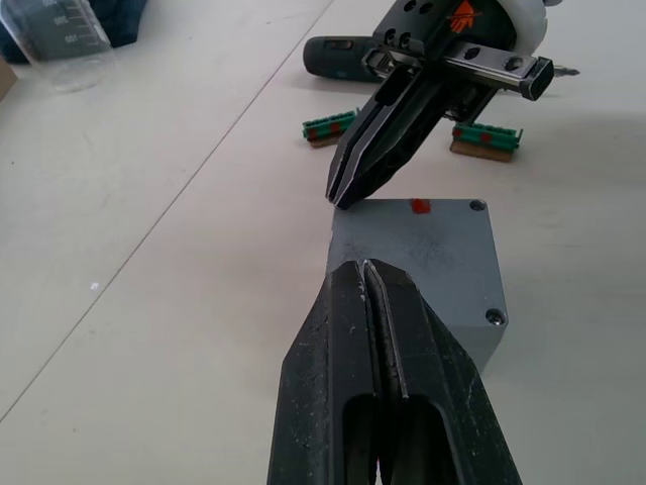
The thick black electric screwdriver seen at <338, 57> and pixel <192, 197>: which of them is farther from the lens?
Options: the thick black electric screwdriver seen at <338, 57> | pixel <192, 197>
the thick black electric screwdriver seen at <338, 57>
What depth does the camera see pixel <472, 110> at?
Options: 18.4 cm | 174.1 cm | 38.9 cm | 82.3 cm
18.4 cm
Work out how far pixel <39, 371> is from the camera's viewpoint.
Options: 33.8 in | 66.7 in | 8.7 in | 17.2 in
8.7 in
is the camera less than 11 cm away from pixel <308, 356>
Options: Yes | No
Yes
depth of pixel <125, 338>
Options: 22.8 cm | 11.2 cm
22.8 cm
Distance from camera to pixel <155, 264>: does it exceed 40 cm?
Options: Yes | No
No
